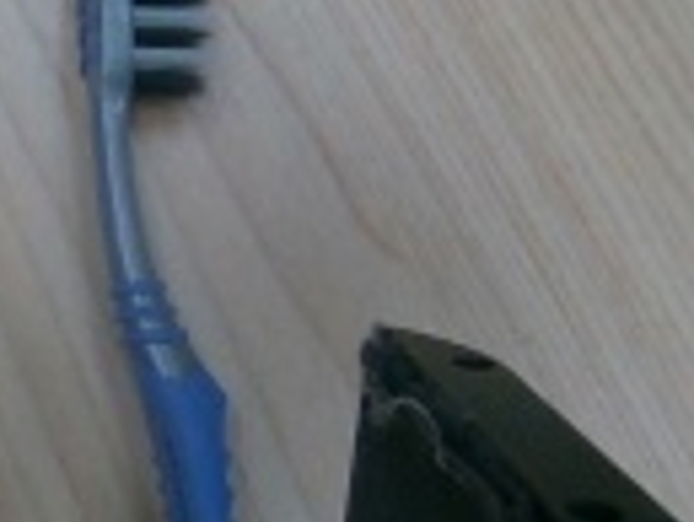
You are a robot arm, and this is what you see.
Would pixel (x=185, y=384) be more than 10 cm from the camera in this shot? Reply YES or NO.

YES

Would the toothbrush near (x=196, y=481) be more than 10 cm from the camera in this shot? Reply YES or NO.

YES

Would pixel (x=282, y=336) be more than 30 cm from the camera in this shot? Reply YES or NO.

NO

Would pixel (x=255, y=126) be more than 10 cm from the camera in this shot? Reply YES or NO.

YES

